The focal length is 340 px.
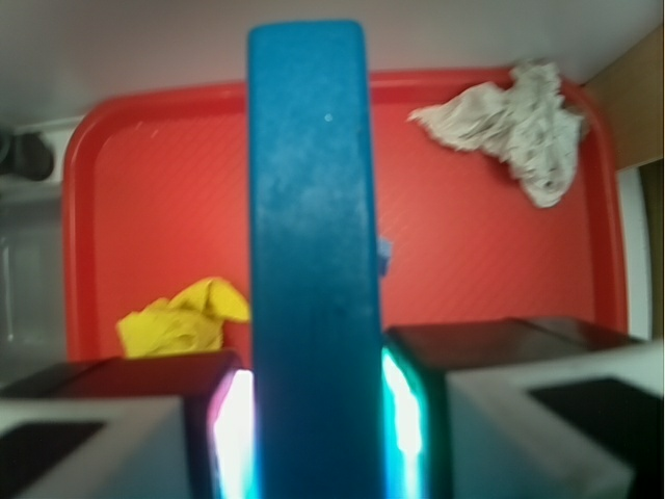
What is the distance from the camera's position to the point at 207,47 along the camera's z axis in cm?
21.8

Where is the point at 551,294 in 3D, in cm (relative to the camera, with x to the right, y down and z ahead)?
(17.4, 3.0, 24.4)

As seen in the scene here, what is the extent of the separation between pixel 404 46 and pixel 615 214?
18.9 centimetres

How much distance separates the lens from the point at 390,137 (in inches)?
10.04

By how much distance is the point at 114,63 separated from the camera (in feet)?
0.74

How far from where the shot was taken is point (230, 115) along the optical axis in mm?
261

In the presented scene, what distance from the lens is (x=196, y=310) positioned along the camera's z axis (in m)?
0.23

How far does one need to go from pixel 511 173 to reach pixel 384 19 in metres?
0.13

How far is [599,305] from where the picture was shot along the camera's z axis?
0.784 feet

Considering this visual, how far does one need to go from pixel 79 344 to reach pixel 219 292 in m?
0.12

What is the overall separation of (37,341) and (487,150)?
0.39 meters

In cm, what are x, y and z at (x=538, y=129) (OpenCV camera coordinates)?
(14.8, -8.3, 21.8)

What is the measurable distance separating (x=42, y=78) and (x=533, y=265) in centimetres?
38.8

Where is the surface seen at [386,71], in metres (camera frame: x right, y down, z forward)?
(0.052, -0.135, 0.249)

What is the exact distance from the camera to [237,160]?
259 mm

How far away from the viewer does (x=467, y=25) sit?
0.658 feet

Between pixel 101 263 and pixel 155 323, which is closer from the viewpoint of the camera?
pixel 155 323

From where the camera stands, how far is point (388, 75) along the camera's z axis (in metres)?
0.25

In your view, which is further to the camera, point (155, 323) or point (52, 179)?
point (52, 179)
